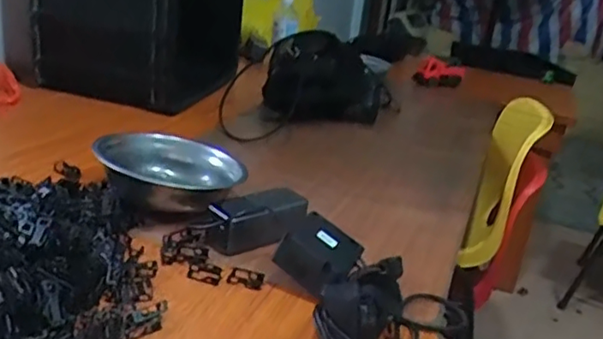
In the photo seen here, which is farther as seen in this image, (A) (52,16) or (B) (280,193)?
(A) (52,16)

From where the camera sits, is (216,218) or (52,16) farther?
(52,16)

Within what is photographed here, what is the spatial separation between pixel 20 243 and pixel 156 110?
70.2cm

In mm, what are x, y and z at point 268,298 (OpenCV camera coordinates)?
(-36, 142, 668)

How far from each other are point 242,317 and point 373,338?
0.485 feet

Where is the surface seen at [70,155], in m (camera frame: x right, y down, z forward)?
(-0.365, -0.022, 0.961)

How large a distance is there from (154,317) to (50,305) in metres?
0.098

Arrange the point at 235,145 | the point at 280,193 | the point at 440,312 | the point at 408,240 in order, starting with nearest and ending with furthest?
the point at 440,312 < the point at 280,193 < the point at 408,240 < the point at 235,145

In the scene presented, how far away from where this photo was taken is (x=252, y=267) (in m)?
0.740

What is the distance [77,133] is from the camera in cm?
106.4

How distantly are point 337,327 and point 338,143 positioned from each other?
0.738 meters

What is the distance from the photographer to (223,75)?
154.7 cm

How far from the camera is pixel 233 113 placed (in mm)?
1385

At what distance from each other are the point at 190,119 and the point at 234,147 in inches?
10.89

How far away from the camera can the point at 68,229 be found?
0.674 metres

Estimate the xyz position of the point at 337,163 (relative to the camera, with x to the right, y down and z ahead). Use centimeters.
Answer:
(6.8, -1.2, 114.3)

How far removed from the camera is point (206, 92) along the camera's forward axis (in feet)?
4.665

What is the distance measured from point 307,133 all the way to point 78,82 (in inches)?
19.74

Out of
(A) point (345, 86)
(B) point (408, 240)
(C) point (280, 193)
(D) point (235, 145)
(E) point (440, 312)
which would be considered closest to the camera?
(E) point (440, 312)

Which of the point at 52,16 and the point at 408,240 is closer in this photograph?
the point at 408,240

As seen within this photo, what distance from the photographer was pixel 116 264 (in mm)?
665

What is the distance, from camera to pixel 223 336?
1.967ft

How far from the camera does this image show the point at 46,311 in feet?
1.790
